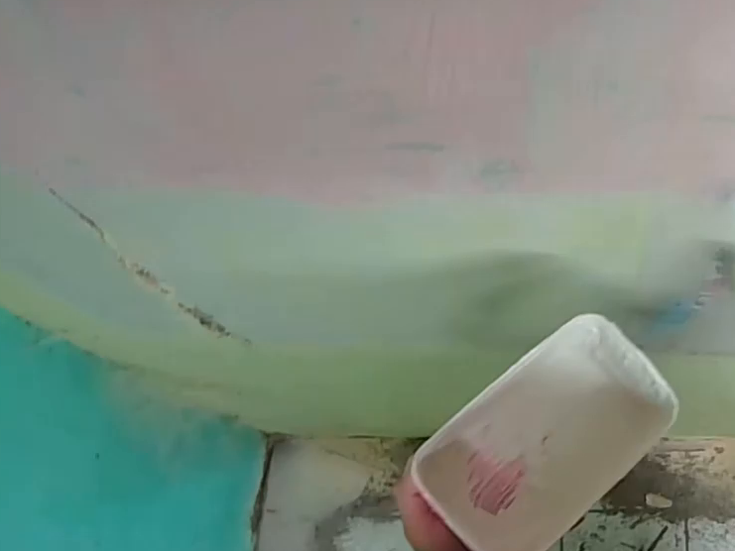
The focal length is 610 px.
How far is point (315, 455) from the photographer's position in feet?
5.40

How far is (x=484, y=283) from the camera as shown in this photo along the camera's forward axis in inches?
25.44

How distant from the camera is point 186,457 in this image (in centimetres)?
118.4

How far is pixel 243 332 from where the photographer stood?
0.87m

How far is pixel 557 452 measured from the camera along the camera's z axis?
444mm

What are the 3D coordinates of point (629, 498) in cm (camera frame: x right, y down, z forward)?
(61.4, 53.1, 128.4)

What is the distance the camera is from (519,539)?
1.365 ft

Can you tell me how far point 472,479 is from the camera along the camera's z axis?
446 millimetres

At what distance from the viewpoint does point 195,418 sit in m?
1.19

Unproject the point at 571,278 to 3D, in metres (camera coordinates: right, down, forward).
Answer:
(0.210, 0.001, 0.612)

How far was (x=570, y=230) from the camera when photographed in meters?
0.53
